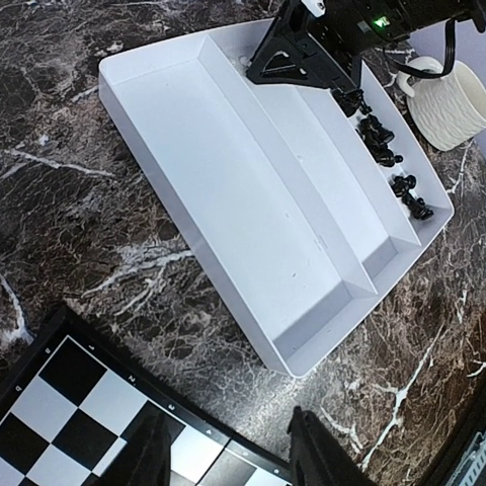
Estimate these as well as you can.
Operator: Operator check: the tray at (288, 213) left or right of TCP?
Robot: right
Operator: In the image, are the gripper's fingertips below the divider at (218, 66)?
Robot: yes
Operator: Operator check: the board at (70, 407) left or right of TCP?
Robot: left
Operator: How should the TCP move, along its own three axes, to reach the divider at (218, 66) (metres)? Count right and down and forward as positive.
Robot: [-0.007, -0.116, +0.249]
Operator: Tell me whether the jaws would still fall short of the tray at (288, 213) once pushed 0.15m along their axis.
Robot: yes
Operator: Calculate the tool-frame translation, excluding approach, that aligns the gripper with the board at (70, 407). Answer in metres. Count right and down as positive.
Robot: [-0.096, +0.079]
